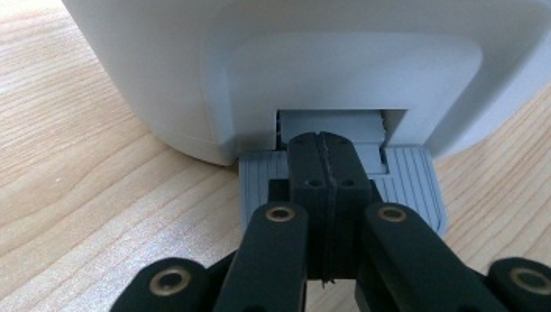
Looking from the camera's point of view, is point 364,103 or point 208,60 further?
point 364,103

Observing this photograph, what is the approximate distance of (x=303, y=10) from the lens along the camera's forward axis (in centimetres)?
6.7

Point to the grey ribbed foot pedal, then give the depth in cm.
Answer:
(412, 186), 10.1 cm

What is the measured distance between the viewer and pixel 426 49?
0.265ft

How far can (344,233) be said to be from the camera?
0.268ft

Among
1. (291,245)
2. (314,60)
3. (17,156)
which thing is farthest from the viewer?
(17,156)

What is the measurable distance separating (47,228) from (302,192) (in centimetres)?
9.1

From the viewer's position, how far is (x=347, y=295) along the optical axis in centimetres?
10.5

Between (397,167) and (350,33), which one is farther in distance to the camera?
(397,167)

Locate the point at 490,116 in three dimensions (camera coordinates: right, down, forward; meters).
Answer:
(0.067, -0.012, 0.102)

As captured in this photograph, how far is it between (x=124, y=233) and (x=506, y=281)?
109mm

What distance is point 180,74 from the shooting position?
84 mm

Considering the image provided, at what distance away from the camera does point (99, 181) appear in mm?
126

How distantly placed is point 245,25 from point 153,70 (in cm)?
2.9

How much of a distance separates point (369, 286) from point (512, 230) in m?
0.077

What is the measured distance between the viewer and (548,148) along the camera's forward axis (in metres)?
0.135

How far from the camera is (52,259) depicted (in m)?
0.111

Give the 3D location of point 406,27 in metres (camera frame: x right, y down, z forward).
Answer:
(0.029, -0.028, 0.073)
